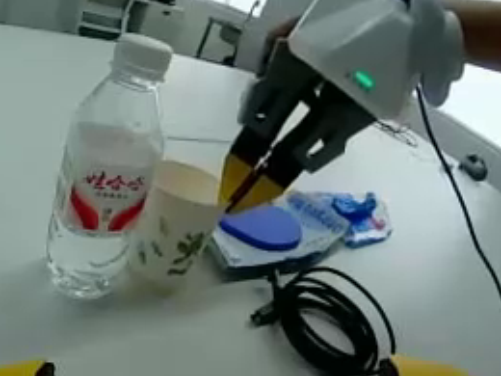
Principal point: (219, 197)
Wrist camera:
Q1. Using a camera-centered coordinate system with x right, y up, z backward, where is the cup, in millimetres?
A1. (-24, -16, -274)

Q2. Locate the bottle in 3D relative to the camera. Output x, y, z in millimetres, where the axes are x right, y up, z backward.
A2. (-56, 22, -217)

